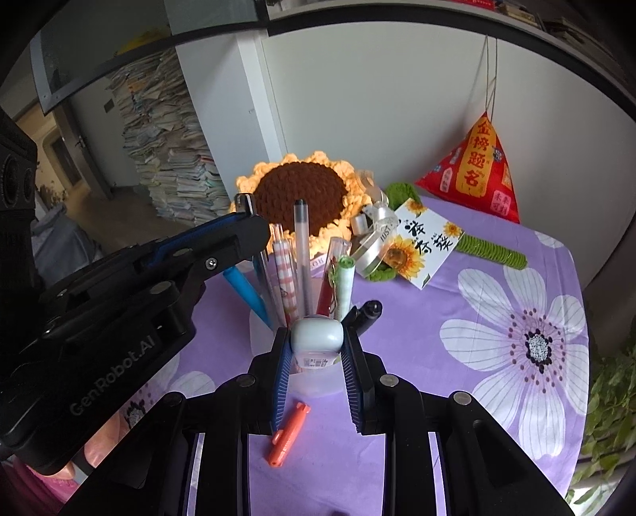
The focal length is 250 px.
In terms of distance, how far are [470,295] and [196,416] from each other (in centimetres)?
28.4

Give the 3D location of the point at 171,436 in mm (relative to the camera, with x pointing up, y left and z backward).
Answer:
(-47, 41, -48)

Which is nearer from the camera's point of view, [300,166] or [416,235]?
[416,235]

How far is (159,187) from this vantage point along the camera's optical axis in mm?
1173

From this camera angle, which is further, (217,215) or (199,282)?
(217,215)

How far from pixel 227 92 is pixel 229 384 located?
2.186 ft

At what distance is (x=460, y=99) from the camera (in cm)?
34.0

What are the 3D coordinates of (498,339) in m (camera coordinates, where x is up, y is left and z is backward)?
(-0.074, -0.199, -0.204)

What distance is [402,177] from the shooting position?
556 mm

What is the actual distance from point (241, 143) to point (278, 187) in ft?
1.424

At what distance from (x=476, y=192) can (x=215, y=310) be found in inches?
17.66

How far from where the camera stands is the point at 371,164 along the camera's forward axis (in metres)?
0.568

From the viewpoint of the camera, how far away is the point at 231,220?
11.5 cm

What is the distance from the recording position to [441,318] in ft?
0.767

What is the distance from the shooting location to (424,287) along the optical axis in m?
0.261

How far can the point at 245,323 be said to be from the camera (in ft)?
0.875

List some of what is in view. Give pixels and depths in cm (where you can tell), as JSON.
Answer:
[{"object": "cup", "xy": [313, 381]}, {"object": "white eraser", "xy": [317, 335], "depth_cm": 10.5}]

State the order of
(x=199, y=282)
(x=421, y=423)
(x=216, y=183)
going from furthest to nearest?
(x=216, y=183) > (x=199, y=282) > (x=421, y=423)
